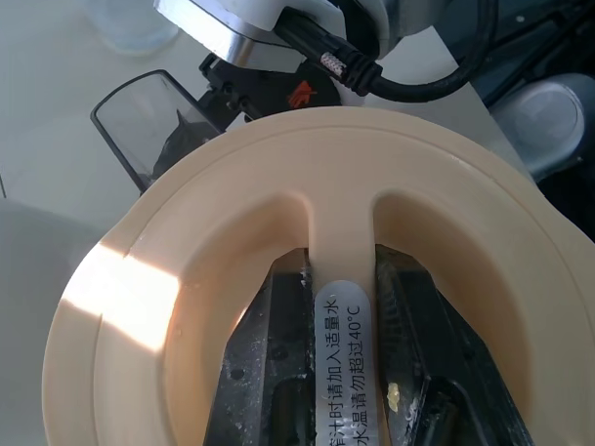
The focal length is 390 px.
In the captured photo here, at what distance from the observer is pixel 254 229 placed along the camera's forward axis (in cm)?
10.1

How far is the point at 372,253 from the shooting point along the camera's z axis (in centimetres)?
8.8

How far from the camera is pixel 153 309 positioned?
0.087m

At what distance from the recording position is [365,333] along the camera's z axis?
0.076 metres

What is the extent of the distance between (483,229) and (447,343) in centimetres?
4.3

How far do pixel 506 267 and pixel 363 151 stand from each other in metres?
0.044

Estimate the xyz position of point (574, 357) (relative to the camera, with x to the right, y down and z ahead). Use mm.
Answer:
(57, 28, 77)

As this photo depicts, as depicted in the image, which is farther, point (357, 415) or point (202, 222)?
point (202, 222)

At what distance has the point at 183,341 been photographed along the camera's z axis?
91mm

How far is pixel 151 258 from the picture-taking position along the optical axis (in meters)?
0.090

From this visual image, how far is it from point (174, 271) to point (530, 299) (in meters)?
0.081

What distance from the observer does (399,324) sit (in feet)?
0.215

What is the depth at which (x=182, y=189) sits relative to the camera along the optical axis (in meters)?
0.096

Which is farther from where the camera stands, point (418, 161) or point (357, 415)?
point (418, 161)

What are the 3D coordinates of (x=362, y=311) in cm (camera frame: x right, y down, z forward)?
(1.3, 1.8, 7.8)

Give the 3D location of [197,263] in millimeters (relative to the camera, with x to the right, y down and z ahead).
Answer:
(-24, 10, 93)

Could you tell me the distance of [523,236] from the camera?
0.091m

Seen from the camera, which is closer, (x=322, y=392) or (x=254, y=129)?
(x=322, y=392)

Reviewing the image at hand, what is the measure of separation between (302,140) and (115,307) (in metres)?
0.059

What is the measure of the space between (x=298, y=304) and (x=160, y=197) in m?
0.047

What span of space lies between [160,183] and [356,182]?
0.159 ft
